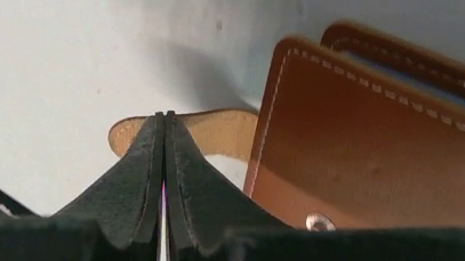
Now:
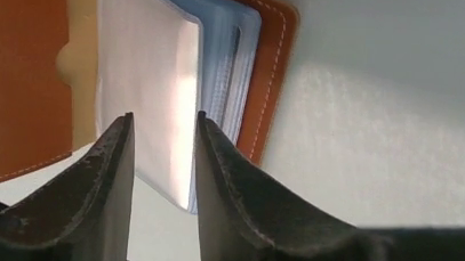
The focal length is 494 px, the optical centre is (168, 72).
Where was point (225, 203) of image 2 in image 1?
on the gripper
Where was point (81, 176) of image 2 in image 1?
on the gripper
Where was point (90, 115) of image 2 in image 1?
hidden
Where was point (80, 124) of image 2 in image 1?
hidden
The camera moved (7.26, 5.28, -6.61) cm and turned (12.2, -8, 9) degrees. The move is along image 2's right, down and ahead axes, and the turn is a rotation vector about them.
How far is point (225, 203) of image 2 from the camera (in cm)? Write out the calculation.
Same point in image 1: it moves with the camera, so can't triangulate
Depth ≈ 8.4 cm
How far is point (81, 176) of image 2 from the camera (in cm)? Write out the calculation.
Same point in image 1: it moves with the camera, so can't triangulate
Depth ≈ 9.6 cm
